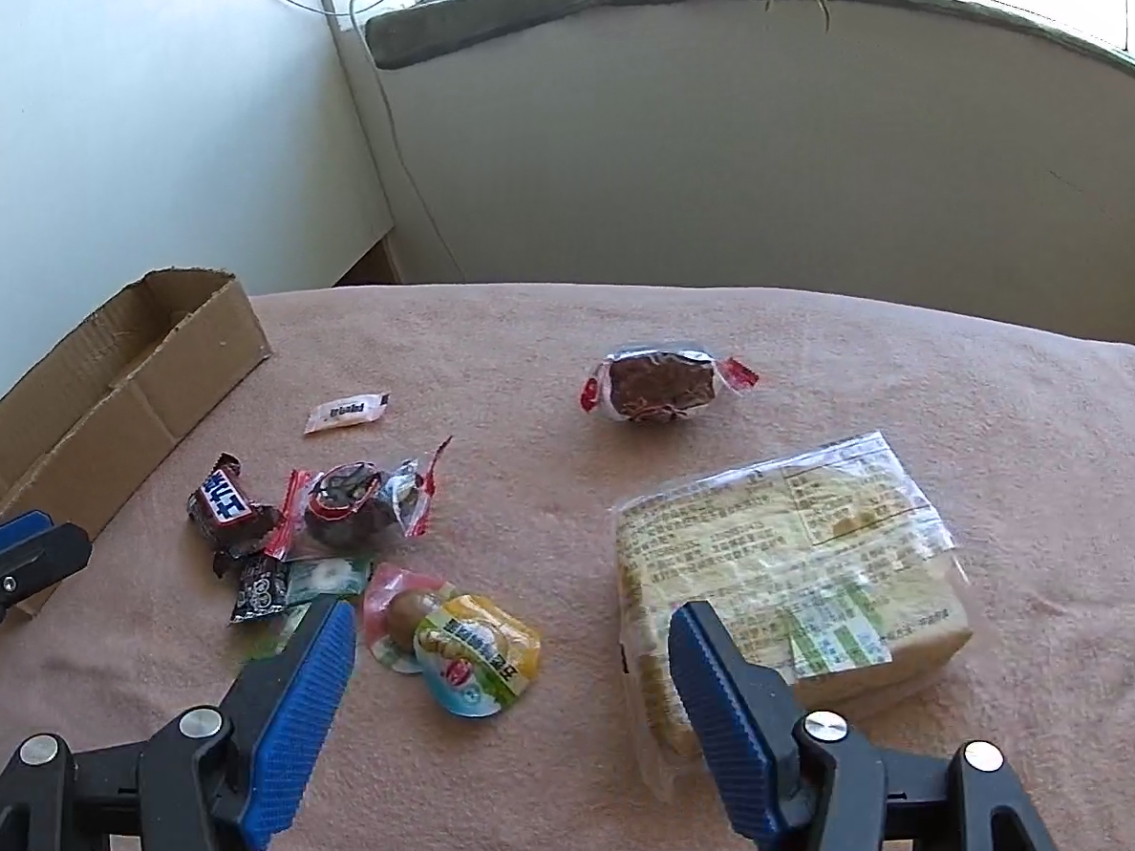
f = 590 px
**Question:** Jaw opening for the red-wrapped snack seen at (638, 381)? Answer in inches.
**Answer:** Maybe 1.3 inches.

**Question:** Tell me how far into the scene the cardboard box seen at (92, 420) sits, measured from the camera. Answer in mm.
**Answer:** It's roughly 270 millimetres from the lens.

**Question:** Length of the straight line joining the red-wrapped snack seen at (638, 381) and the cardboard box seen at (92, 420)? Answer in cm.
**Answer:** Somewhere around 28.9 centimetres.

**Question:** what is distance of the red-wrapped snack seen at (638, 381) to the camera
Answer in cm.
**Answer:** It's roughly 24.3 centimetres from the lens.

